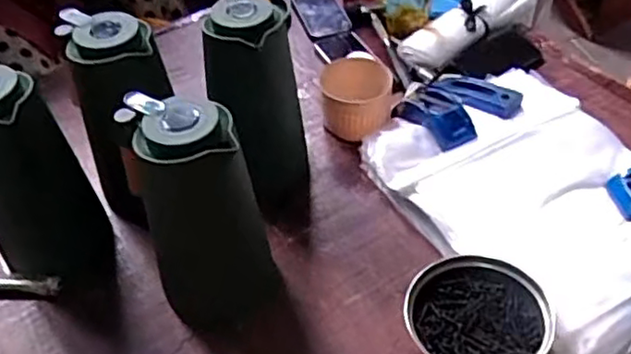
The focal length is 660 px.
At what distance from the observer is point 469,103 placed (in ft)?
3.230

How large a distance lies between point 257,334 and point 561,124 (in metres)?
0.509

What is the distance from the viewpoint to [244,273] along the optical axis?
0.796m

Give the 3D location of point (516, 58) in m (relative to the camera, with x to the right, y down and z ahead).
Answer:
(0.343, -0.202, 1.111)

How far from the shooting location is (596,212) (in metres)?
0.843

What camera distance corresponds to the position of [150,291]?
31.70 inches

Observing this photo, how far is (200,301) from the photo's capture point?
792mm

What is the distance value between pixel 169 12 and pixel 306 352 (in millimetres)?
1216

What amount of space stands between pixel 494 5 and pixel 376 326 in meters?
0.671

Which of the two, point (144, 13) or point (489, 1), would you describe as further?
point (144, 13)

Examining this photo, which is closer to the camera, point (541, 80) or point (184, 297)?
point (184, 297)

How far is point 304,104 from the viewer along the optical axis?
1.054 metres

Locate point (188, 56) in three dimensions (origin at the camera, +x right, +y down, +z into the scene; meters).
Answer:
(-0.217, -0.206, 1.126)

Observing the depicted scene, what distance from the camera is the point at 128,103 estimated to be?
2.164 feet

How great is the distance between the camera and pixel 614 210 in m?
0.834

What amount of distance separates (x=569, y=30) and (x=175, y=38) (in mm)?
1778

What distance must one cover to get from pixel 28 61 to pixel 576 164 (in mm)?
1170

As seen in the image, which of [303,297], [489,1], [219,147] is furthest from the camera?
[489,1]

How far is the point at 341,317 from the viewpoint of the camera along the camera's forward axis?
0.765 metres

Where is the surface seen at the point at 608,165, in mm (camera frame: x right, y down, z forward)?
(390, -15, 867)

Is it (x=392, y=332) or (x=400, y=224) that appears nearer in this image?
(x=392, y=332)

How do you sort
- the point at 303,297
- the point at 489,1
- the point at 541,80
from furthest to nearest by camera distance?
1. the point at 489,1
2. the point at 541,80
3. the point at 303,297

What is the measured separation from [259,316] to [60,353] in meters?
0.225
